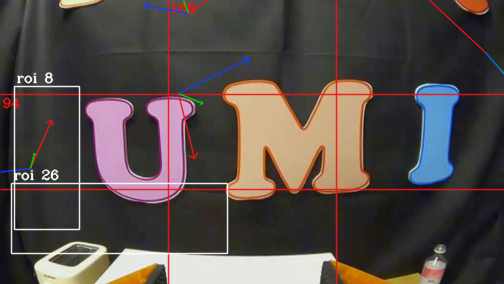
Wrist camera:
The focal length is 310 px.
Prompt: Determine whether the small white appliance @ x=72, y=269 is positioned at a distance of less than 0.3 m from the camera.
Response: Nope

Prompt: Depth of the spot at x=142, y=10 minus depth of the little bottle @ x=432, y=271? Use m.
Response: 0.118

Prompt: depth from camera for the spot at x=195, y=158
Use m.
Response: 0.716

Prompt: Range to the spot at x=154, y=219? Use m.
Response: 0.734

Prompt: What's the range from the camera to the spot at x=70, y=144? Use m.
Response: 0.728

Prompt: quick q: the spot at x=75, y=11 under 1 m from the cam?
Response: Yep

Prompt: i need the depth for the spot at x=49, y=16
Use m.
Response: 0.697

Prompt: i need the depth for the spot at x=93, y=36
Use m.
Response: 0.708

